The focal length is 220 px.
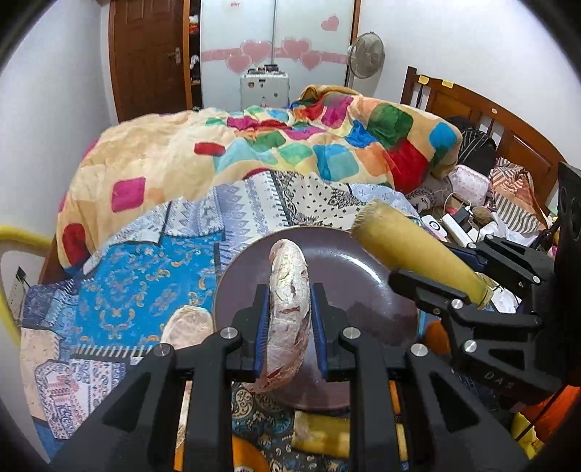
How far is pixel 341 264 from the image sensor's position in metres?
0.243

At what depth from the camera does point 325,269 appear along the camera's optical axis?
0.239m

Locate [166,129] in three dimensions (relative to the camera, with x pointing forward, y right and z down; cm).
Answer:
(61.4, -42.4, -35.7)

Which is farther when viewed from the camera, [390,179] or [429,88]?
[429,88]

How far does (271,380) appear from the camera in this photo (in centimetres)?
9.8

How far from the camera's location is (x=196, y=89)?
149.4 centimetres

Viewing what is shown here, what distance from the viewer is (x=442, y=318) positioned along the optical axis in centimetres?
9.5

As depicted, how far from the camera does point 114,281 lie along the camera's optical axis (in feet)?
0.693

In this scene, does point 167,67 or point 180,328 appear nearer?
point 180,328

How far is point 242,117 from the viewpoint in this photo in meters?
0.845

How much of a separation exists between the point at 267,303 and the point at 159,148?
616 mm

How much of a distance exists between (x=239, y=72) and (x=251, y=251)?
1.916 metres

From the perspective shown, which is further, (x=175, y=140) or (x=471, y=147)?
(x=471, y=147)

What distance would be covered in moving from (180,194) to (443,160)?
2.529 ft

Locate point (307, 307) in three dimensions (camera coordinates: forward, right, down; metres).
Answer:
(0.106, 0.008, 0.036)

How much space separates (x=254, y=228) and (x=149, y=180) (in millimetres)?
276

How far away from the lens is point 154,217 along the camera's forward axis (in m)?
0.358

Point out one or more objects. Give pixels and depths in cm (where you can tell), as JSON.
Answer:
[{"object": "bed", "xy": [152, 254]}, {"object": "dark plate", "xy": [337, 261], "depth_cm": 24.5}, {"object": "pale mottled fruit", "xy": [290, 301], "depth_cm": 10.4}]
